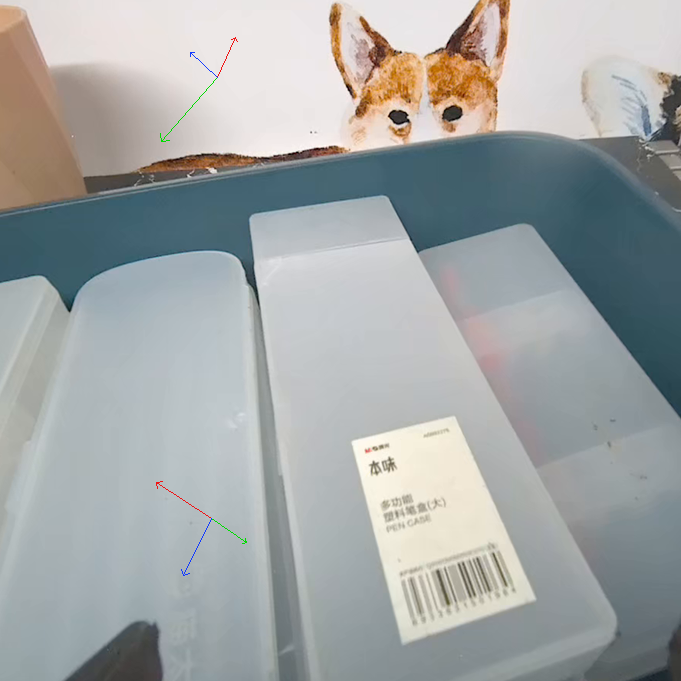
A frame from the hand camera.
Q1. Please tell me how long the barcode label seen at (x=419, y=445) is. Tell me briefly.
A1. At its longest, the barcode label seen at (x=419, y=445) measures roughly 54 mm.

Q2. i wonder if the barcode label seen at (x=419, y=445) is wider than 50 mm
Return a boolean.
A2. False

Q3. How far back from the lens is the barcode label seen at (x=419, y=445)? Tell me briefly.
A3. The barcode label seen at (x=419, y=445) has a depth from the camera of 151 mm.

